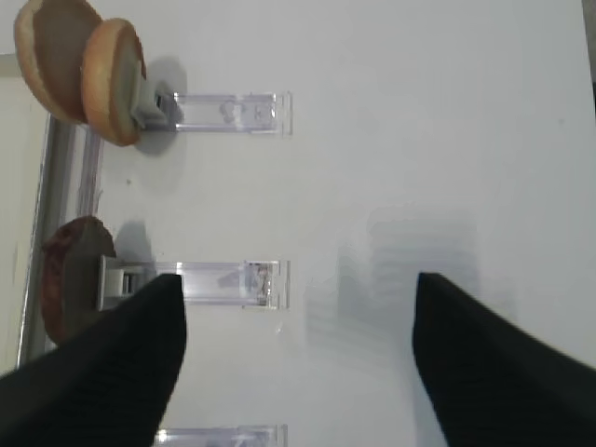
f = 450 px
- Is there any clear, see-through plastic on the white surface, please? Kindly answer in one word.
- Yes
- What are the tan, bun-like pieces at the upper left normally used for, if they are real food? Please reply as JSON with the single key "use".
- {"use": "holding the filling of a burger or sandwich"}
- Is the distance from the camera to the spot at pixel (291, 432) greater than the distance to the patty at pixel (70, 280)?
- yes
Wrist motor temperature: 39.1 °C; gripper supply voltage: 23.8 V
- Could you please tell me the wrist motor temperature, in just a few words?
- 39.1 °C
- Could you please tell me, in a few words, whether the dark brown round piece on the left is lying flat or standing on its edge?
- Standing on its edge
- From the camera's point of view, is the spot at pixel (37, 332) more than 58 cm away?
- no
